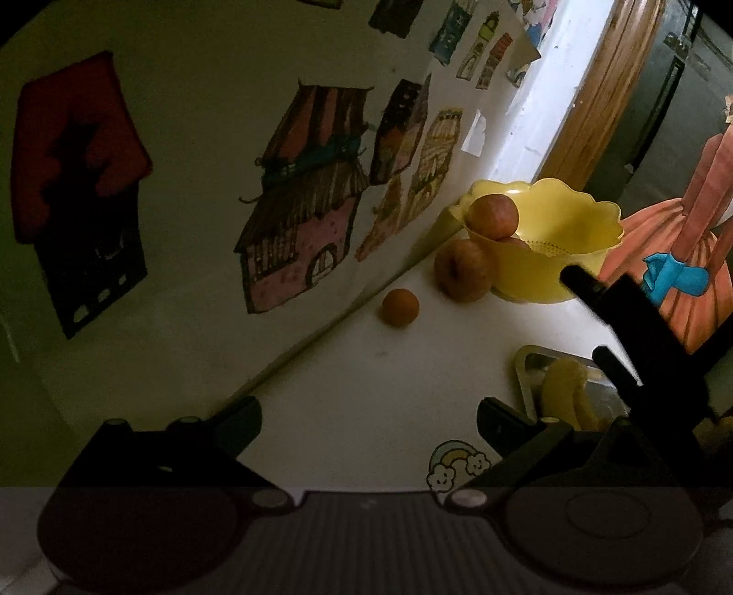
Point to the metal tray, then give the depth in mm.
=> (526,371), 313 millimeters
Point to a small orange fruit, then give the depth in mm.
=> (400,306), 294 millimeters
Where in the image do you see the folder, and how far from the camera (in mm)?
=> I can't find the folder in this picture.
